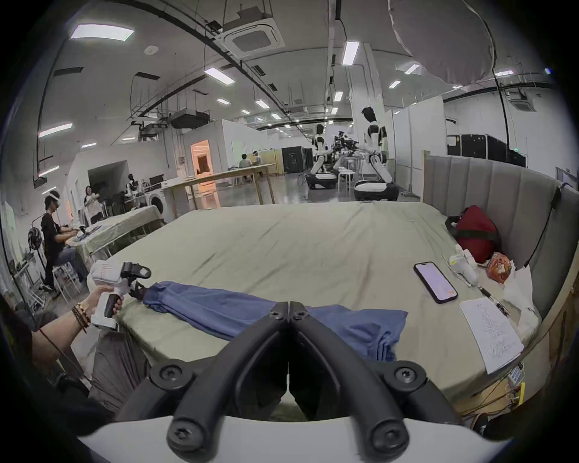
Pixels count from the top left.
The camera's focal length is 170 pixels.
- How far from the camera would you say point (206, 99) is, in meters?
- Depth: 6.25 meters.
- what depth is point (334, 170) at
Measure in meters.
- Looks like 4.47 meters.
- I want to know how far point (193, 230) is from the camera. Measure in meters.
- About 0.95 meters from the camera.
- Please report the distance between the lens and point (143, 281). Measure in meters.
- Maybe 0.48 meters.
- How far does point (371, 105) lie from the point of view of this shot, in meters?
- Somewhere near 4.25 meters.
